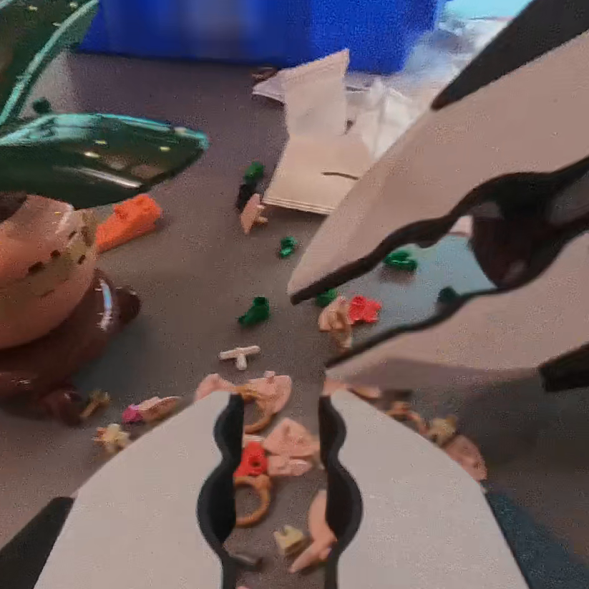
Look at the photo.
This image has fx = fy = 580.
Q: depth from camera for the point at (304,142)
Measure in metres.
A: It's about 0.346 m away.
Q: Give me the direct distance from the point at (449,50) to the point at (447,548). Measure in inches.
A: Best guess: 17.0 in.
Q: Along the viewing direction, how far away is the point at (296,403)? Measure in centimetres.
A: It's about 22.4 cm away.
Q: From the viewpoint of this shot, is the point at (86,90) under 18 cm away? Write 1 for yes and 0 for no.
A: 0
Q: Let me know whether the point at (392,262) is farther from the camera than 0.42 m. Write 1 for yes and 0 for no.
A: 0
